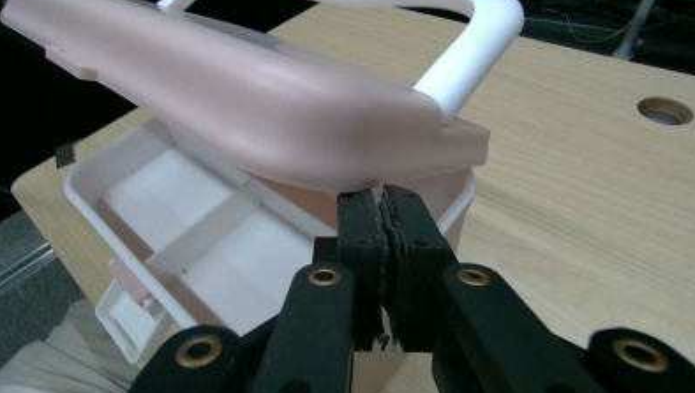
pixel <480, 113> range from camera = 43.8 cm.
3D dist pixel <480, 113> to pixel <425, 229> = 39.3 cm.
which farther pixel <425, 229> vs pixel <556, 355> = Pixel <425, 229>.
